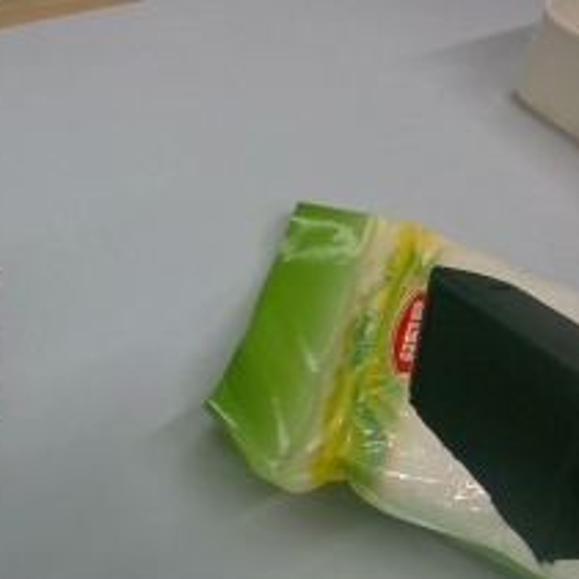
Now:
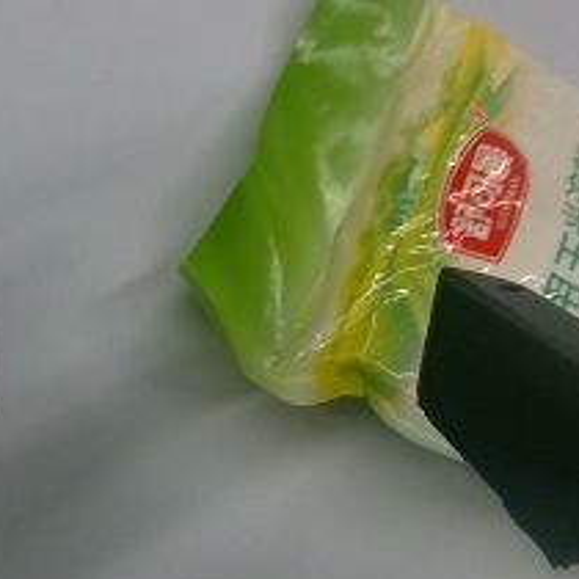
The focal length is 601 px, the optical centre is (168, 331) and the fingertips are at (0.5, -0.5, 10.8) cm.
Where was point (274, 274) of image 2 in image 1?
[274, 403]
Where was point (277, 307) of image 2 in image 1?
[279, 426]
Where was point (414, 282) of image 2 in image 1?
[376, 400]
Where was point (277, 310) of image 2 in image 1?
[279, 428]
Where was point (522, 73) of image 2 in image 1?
[444, 252]
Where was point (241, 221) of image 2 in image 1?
[245, 370]
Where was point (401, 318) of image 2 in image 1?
[369, 425]
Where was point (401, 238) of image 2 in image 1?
[363, 371]
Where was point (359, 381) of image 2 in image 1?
[344, 473]
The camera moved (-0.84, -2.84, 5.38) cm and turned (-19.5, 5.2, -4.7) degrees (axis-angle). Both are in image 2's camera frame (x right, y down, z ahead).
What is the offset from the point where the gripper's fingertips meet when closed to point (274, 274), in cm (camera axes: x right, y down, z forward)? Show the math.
Match in image 1: (274, 403)
Lens distortion: small
With the camera's turn undone = (274, 403) rotated by (19.5, -5.2, 4.7) degrees = (221, 203)
Shift in y = 203 - 274 = -71 px
Pixels from centre = 203 - 331 = -128 px
Depth = (focal length * move down - pixels from centre * move ahead) / shift = (601 * (-2.84) - (-128) * 5.38) / (-71) = (-1706.84 - (-688.64)) / (-71) = -1018.2 / (-71) = 14.3 cm
Right of the camera = (x - centre x) * depth / focal length = (274 - 168) * 14.3 / 601 = 2.5 cm
Down from the camera = (y - centre y) * depth / focal length = (274 - 331) * 14.3 / 601 = -1.4 cm
From the fingertips = (right, down, depth) - fingertips = (2.5, -1.4, 14.3) - (0.5, -0.5, 10.8) = (2.0, -0.9, 3.5) cm
Between the fingers? no
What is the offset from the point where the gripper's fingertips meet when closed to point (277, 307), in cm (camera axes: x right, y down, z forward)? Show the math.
Match in image 1: (279, 426)
Lens distortion: small
With the camera's turn undone = (279, 426) rotated by (19.5, -5.2, 4.7) degrees = (224, 226)
Shift in y = 226 - 307 = -81 px
Pixels from centre = 226 - 331 = -105 px
Depth = (focal length * move down - pixels from centre * move ahead) / shift = (601 * (-2.84) - (-105) * 5.38) / (-81) = (-1706.84 - (-564.9)) / (-81) = -1141.94 / (-81) = 14.1 cm
Right of the camera = (x - centre x) * depth / focal length = (277 - 168) * 14.1 / 601 = 2.6 cm
Down from the camera = (y - centre y) * depth / focal length = (307 - 331) * 14.1 / 601 = -0.6 cm
From the fingertips = (right, down, depth) - fingertips = (2.6, -0.6, 14.1) - (0.5, -0.5, 10.8) = (2.1, -0.1, 3.3) cm
Between the fingers? no
